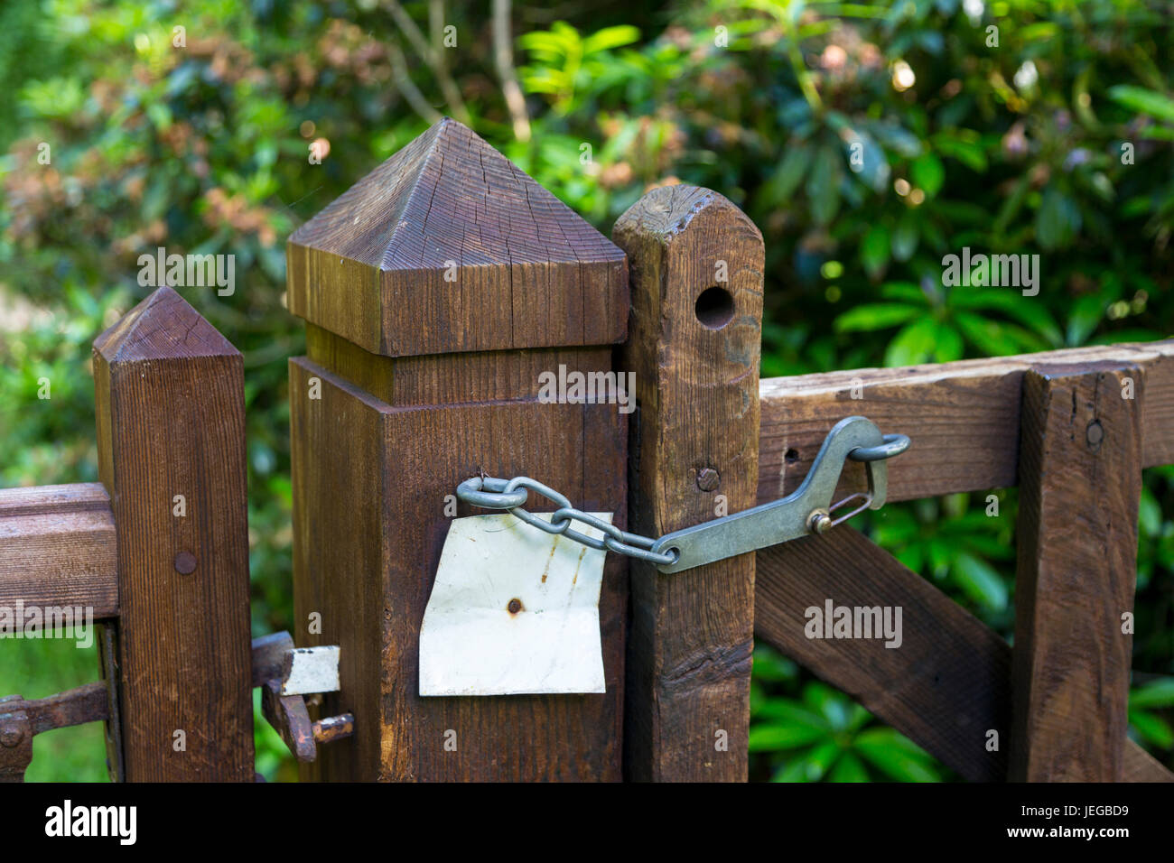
(1) The wooden gate post near x=438, y=419 to the metal gate latch near x=721, y=530, how far, in centimetres? Digits only.
Solution: 18
(2) Does the metal gate latch near x=721, y=530 appear closer to the camera than the point at x=973, y=719 in this picture? Answer yes or no.
Solution: yes
(3) Let me check the distance from the white metal sign near x=512, y=612 to the pointed post cap near x=456, y=258. [centimetres] Digits only.
Solution: 20
(4) Is the camera more than 50 centimeters away from the second wooden post near x=693, y=477? Answer yes or no.
Solution: yes
(5) At what distance from the camera does the white metal sign near x=512, y=612 appear, in centimetres? Digits only.
Solution: 95
